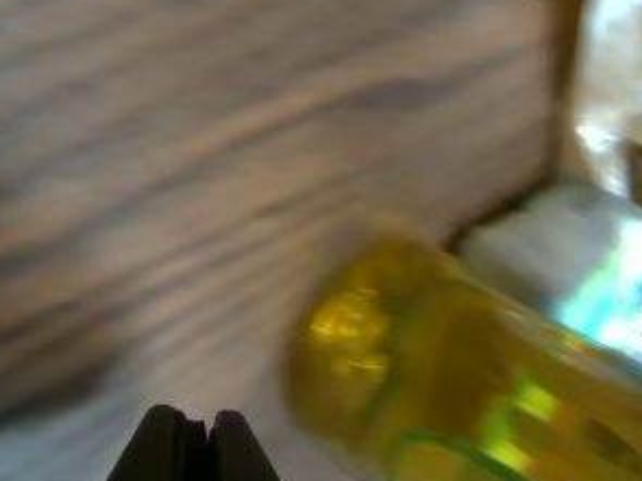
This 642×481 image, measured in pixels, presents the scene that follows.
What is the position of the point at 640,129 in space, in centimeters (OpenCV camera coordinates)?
(7.1, -2.6, 17.4)

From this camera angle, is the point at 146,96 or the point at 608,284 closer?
the point at 146,96

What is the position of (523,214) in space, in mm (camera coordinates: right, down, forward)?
(46, -6, 177)

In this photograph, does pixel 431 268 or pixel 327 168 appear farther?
pixel 431 268

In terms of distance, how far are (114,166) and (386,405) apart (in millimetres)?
68

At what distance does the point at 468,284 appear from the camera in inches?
5.31

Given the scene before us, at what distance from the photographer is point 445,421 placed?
0.120 m

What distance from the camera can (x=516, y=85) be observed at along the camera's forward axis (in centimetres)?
15.8

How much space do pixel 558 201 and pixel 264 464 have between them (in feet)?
0.412

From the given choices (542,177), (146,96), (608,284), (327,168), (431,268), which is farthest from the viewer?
(542,177)

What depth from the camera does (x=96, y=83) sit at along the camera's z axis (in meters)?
0.074

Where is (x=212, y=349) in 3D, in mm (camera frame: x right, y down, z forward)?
(-18, 17, 114)

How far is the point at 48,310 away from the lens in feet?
0.273

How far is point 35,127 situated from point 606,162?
0.499ft

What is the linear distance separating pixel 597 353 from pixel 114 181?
0.082 m

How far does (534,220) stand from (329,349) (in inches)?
2.57

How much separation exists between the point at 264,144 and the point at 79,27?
37 millimetres

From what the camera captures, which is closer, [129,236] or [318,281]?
[129,236]

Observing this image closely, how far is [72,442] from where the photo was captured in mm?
98

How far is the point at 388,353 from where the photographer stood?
12.9cm

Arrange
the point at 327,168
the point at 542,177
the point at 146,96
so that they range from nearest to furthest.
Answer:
the point at 146,96
the point at 327,168
the point at 542,177

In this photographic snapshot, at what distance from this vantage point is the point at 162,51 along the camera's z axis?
79 mm

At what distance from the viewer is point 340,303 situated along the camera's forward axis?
0.443 ft
